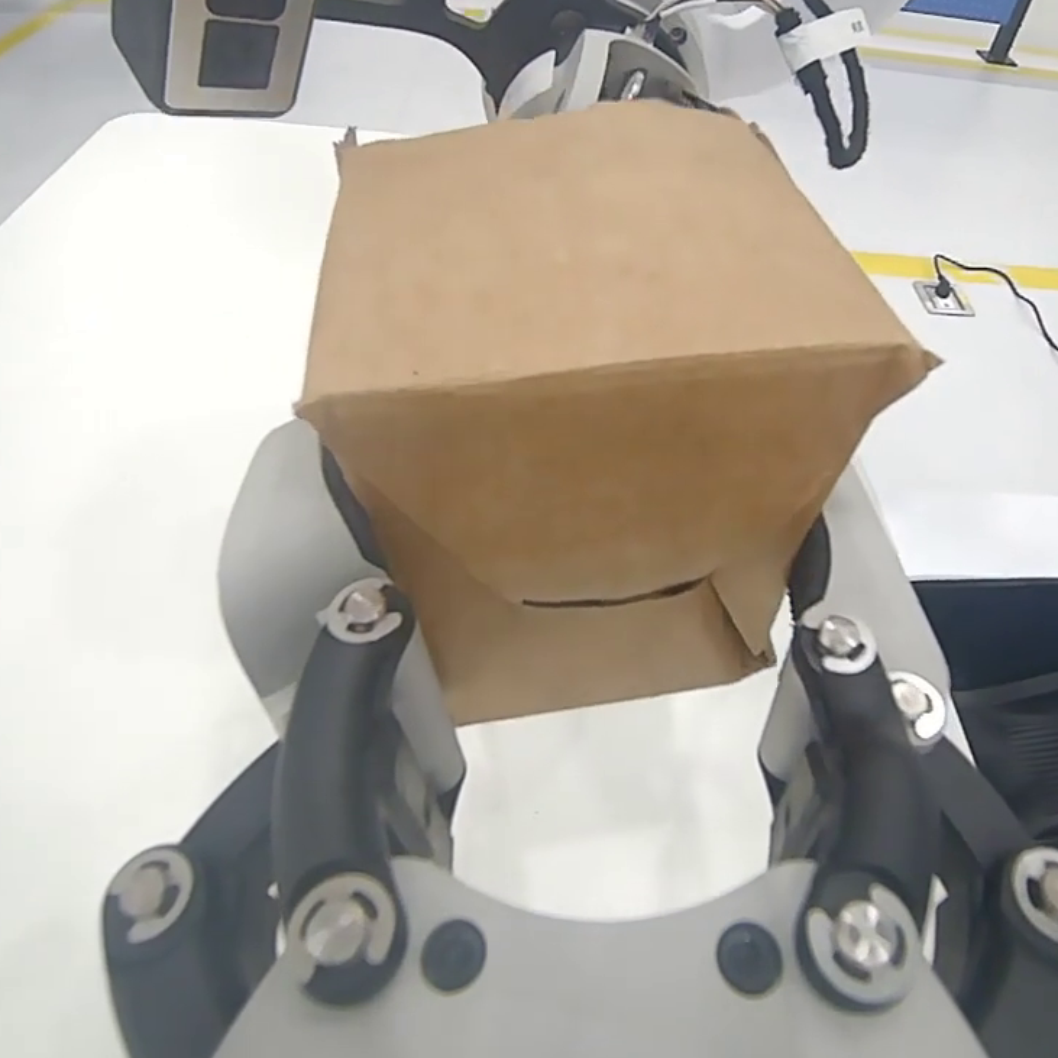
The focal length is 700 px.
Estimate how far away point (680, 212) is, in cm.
10.3
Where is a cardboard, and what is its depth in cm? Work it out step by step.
Pixel: (601, 362)
Edges: (331, 449), (923, 351)
Size in the image = √((923 − 331)² + (449 − 351)²) = 600 px
Actual size ≈ 7.4 cm
Depth = focal length × actual size ÷ size in the image = 700 × 7.4 ÷ 600 = 8.6 cm
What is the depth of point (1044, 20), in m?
2.838
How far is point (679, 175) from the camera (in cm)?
11.2
